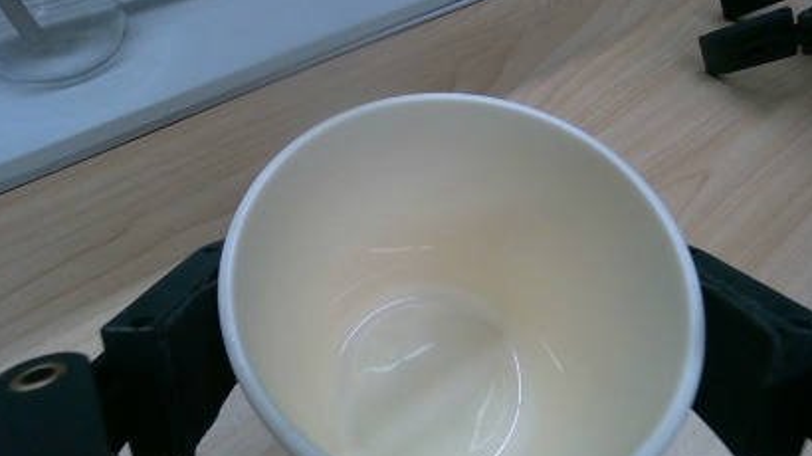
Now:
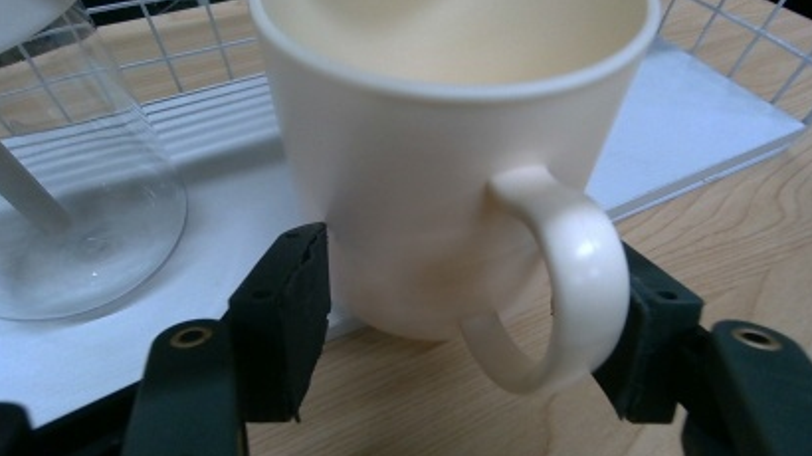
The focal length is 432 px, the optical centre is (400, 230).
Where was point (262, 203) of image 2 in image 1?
[179, 22]
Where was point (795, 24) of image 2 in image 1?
out of view
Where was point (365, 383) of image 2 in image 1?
[265, 111]
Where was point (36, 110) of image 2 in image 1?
out of view
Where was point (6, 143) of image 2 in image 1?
out of view
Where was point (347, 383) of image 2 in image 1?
[254, 113]
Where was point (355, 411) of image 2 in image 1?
[260, 123]
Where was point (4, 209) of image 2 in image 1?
out of view
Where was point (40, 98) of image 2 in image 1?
out of view
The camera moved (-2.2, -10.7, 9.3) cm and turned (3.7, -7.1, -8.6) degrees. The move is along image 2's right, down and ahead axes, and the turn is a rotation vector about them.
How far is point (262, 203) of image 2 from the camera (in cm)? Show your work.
Same point in image 1: (179, 22)
Lens distortion: small
Without the rotation = (179, 22) rotated by (-3.7, 7.1, 8.6) degrees = (276, 40)
Disparity in y = 40 - 203 = -163 px
Pixels from centre = 40 - 230 = -190 px
Depth = (focal length * move down - pixels from centre * move ahead) / disparity = (432 * (-10.7) - (-190) * 9.3) / (-163) = (-4622.4 - (-1767)) / (-163) = -2855.4 / (-163) = 17.5 cm
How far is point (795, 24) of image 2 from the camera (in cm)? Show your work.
Same point in image 1: out of view, so can't triangulate
Depth by eye ≈ 29.4 cm
